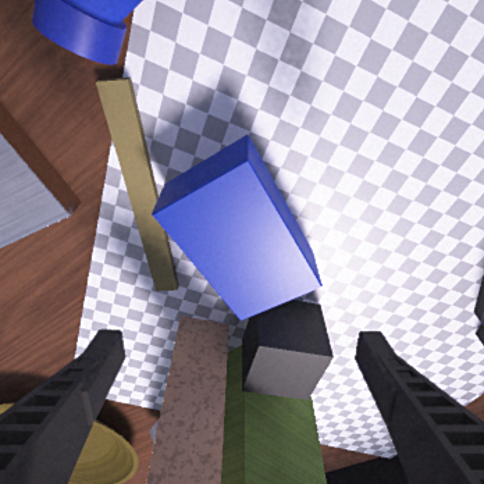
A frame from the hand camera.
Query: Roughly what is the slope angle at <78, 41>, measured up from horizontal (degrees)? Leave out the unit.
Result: 18
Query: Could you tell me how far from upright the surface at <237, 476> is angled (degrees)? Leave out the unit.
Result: 0
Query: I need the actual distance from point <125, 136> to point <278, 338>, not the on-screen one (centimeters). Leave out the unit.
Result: 14.4
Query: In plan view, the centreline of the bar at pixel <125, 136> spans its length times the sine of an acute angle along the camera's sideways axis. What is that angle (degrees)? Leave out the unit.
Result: 5
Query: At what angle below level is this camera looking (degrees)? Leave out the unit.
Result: 57
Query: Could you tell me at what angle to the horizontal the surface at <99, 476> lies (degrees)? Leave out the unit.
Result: 32
